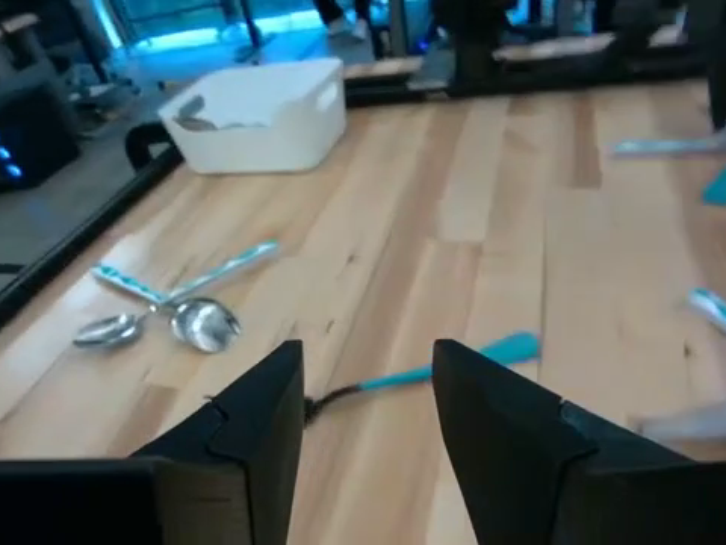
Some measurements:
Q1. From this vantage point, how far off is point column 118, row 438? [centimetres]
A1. Around 30.0cm.

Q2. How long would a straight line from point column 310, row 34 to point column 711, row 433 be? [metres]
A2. Best guess: 4.577m.

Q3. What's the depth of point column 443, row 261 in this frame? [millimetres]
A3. It's about 385mm away.

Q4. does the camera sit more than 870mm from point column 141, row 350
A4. no

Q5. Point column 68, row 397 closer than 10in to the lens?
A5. no

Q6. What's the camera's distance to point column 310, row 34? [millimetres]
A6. I'd estimate 4228mm.

